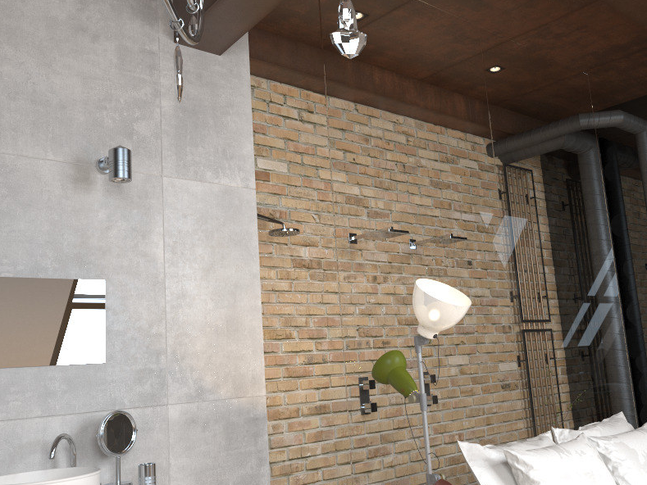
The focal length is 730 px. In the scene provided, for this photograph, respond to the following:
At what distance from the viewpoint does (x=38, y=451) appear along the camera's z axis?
3.09m

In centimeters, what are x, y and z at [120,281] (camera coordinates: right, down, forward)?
(-95, 18, 346)

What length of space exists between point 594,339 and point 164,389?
9.93 feet

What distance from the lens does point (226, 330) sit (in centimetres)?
380

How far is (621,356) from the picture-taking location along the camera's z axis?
5.20m

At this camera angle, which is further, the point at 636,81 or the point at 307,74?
the point at 636,81

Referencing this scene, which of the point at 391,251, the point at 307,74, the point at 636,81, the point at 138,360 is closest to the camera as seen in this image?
the point at 138,360

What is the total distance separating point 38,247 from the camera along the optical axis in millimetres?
3241

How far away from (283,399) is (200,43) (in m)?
2.15

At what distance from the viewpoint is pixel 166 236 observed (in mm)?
3661

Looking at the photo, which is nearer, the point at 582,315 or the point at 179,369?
the point at 179,369

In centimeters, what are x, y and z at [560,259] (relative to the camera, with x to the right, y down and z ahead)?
(161, 11, 489)

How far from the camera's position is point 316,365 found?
4703 mm

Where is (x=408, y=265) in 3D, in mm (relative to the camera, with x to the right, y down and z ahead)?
(455, 124, 3860)

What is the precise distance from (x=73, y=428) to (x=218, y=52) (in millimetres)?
2098

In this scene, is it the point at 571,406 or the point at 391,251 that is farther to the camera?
the point at 571,406

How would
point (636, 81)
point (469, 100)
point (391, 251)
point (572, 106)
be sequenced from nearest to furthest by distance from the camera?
point (391, 251) < point (469, 100) < point (572, 106) < point (636, 81)

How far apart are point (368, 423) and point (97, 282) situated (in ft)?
4.67

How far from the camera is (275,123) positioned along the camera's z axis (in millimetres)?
4828

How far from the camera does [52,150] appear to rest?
336cm

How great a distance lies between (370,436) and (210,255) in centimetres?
123

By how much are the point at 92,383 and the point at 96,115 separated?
1263 millimetres

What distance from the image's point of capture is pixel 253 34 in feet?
15.0
